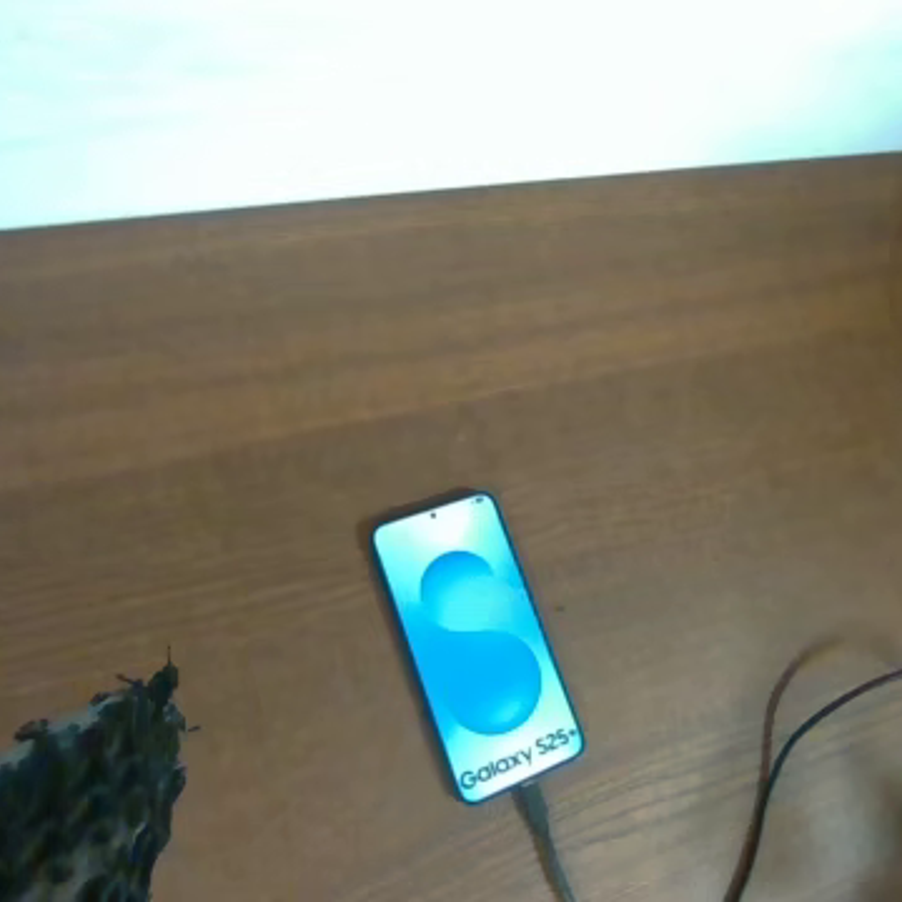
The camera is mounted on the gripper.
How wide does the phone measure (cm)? 7.3 cm
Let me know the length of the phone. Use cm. 15.9 cm
